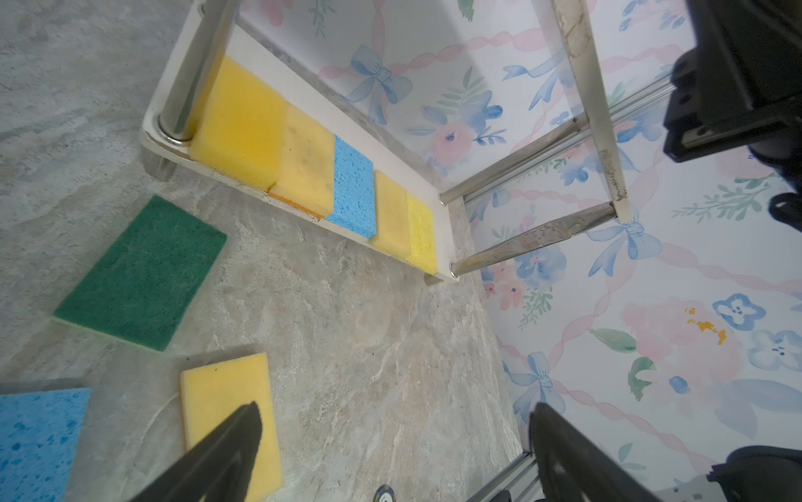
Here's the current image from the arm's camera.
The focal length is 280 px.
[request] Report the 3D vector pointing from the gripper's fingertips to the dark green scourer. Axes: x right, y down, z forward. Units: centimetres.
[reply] (-21.0, -1.9, 12.9)
